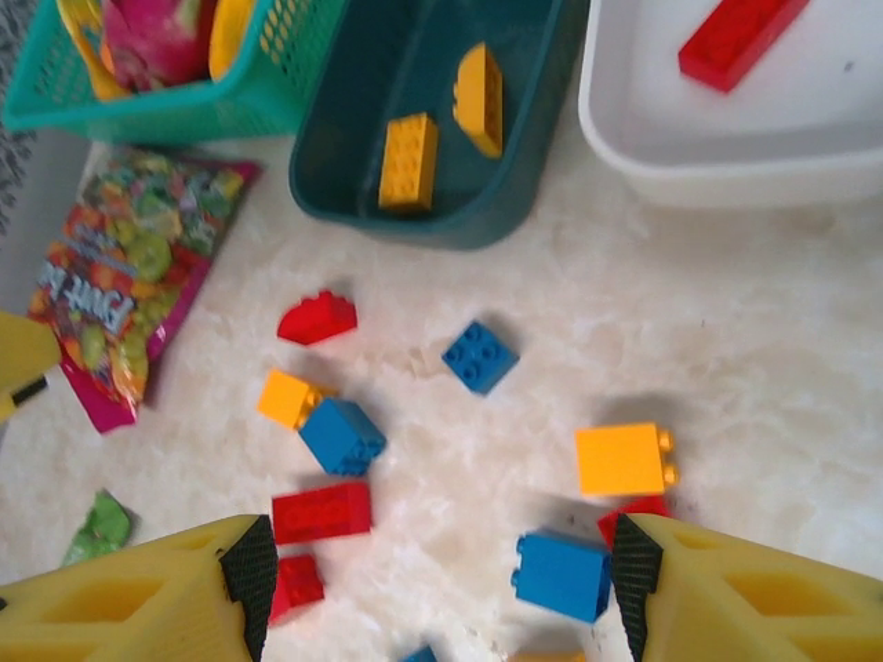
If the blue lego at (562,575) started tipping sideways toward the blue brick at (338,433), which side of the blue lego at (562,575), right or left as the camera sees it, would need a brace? Left.
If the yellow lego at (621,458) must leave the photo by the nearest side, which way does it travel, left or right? Right.
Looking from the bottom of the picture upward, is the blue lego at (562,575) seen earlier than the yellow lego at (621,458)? Yes.
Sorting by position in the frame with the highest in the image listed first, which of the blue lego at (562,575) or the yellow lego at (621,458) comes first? The yellow lego.
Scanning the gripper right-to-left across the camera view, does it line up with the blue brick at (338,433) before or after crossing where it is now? After.
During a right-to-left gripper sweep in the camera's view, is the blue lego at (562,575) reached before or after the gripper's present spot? Before.
